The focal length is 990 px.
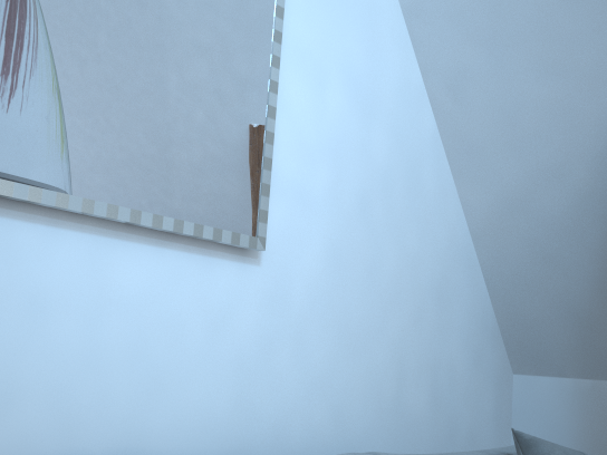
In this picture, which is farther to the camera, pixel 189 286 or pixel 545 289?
pixel 545 289

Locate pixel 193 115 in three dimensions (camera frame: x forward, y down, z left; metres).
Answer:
(2.45, -0.28, 0.27)

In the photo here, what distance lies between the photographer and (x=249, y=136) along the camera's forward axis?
263 centimetres

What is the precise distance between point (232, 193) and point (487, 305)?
1.62 metres

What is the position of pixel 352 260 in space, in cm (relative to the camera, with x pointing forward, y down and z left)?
(308, 10, -15)

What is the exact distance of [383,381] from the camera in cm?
322

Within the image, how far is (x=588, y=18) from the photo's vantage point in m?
3.05

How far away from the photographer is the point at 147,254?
236cm

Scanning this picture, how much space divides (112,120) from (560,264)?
199 centimetres

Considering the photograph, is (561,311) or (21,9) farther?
(561,311)

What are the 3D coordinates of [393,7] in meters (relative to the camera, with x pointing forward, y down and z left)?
(3.32, -0.75, -0.31)

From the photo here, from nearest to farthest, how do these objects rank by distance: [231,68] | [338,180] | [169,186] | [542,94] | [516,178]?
[169,186] < [231,68] < [338,180] < [542,94] < [516,178]

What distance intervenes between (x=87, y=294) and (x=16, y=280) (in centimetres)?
20

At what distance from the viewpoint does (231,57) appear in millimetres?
2570

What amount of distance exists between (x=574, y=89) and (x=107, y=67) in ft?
5.45

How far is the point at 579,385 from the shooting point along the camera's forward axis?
12.7ft

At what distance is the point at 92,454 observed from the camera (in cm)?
221

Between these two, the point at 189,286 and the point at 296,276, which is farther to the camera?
the point at 296,276

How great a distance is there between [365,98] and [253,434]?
3.72ft

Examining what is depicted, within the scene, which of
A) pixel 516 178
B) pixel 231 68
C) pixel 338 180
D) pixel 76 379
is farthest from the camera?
pixel 516 178

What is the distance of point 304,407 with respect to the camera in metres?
2.86

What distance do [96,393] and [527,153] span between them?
1.84 m

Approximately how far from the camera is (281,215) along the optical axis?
2792mm
